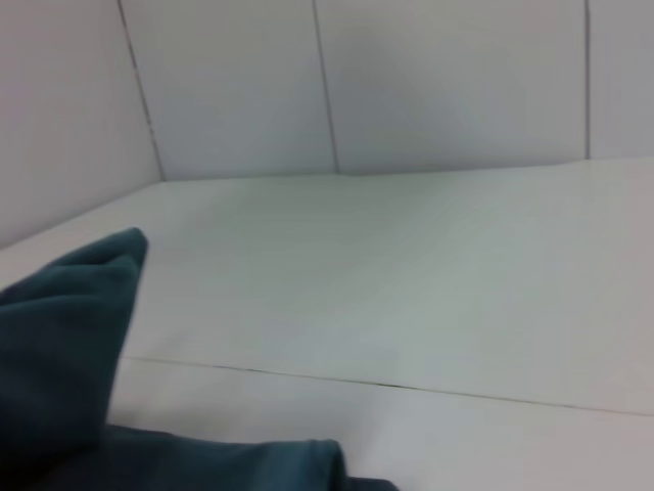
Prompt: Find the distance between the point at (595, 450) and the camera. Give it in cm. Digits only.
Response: 34.0

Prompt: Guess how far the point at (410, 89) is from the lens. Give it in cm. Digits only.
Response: 93.7

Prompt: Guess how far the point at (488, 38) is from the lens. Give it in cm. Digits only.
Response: 86.4

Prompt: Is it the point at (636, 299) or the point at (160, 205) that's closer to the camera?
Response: point at (636, 299)

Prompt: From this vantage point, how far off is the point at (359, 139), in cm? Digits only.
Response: 100.6

